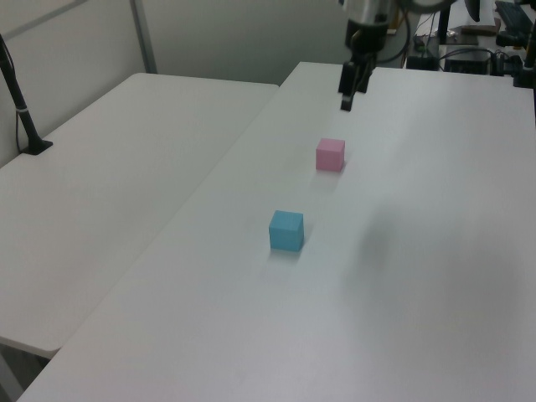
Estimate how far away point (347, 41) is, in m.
0.956
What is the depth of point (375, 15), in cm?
89.6
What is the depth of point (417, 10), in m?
0.805
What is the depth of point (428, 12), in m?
0.802
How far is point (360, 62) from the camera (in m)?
0.956
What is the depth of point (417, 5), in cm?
79.1
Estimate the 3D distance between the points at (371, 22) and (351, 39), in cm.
5.4
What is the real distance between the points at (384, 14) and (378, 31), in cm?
3.3
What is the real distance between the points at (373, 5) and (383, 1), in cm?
1.8
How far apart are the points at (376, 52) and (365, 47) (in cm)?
2.6
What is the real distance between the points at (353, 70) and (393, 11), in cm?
12.2
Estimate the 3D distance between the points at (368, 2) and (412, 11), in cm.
9.9
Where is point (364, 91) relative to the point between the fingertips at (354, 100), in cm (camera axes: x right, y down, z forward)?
2.6, -2.3, 2.7
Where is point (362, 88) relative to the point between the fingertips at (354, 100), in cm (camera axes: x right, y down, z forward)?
2.0, -3.0, 2.6
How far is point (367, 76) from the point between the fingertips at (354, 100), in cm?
5.7
